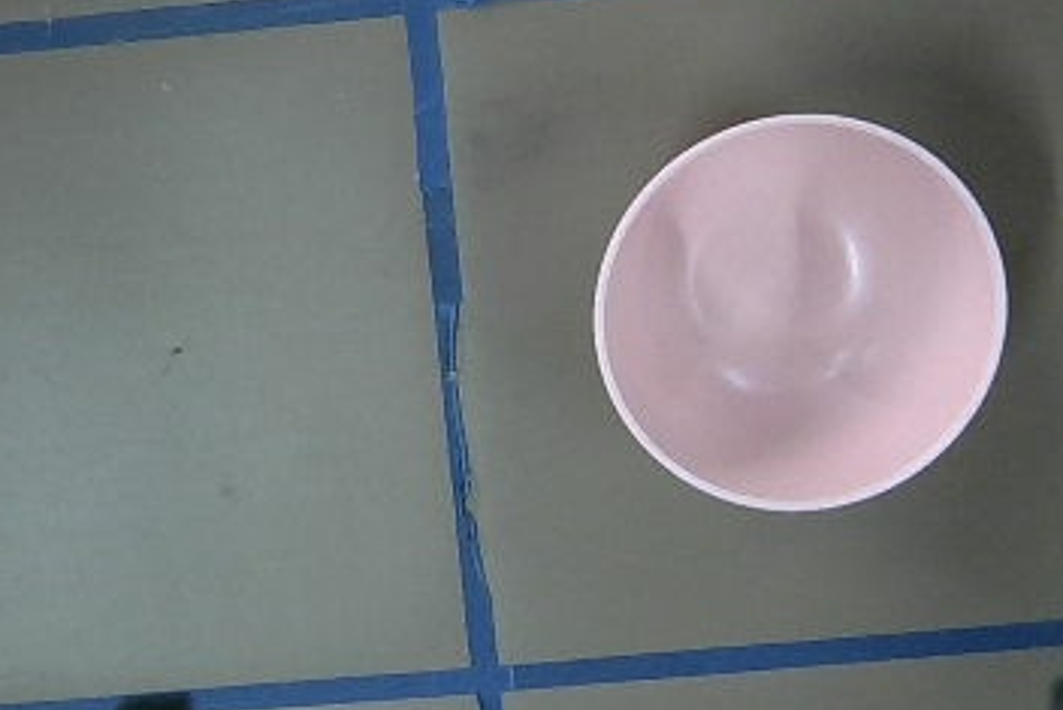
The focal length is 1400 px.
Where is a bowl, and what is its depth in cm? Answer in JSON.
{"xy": [801, 279], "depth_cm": 45.2}
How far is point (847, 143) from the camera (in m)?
0.410
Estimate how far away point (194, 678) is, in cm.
48.8
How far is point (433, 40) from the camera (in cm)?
44.4
